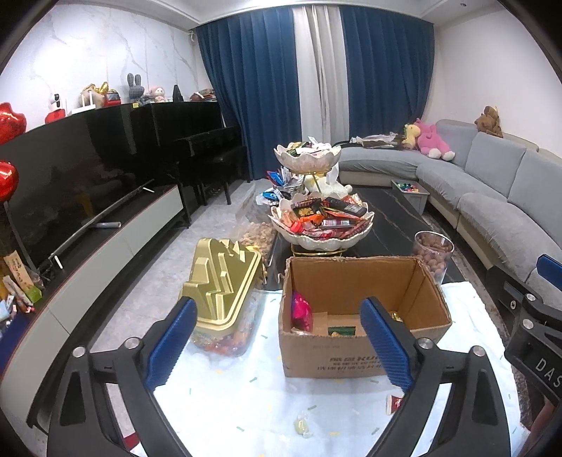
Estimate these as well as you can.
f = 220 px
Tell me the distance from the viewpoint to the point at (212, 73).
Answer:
Roughly 2051 mm.
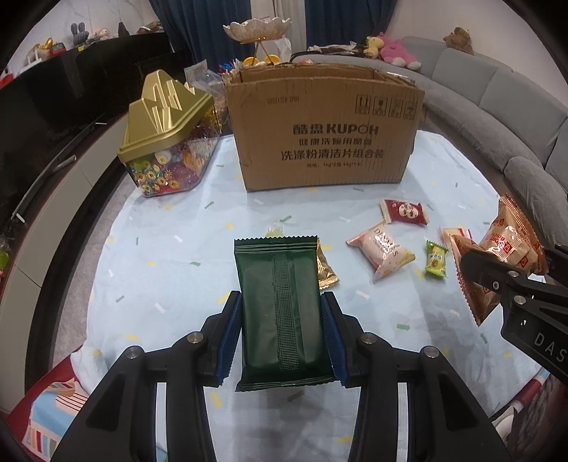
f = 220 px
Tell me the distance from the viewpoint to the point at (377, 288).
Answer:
Roughly 196 mm.
